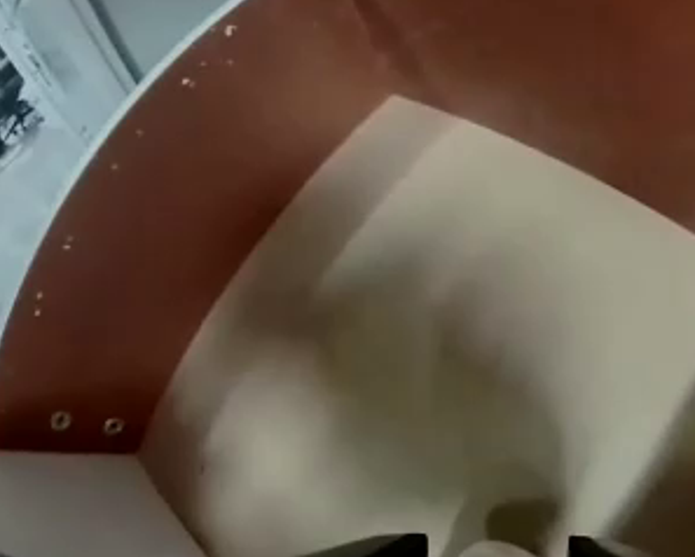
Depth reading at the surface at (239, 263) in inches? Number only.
8.4

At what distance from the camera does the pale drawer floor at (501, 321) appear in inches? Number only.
5.2

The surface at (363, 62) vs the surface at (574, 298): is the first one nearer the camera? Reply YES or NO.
NO.

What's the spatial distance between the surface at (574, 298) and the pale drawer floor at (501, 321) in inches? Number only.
1.3

